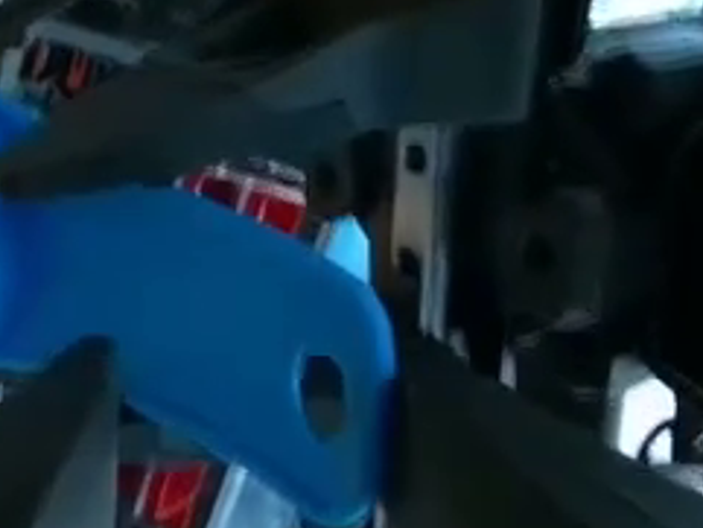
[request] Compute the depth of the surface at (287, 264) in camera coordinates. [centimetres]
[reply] The depth is 11.5 centimetres.
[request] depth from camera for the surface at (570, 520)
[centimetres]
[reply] I'd say 7.0 centimetres.
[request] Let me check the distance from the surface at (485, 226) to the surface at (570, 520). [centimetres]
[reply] Somewhere around 10.6 centimetres.
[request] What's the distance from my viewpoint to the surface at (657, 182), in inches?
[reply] The surface at (657, 182) sits about 6.6 inches away.
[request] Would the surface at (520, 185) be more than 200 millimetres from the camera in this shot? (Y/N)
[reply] N
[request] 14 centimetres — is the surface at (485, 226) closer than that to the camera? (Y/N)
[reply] N
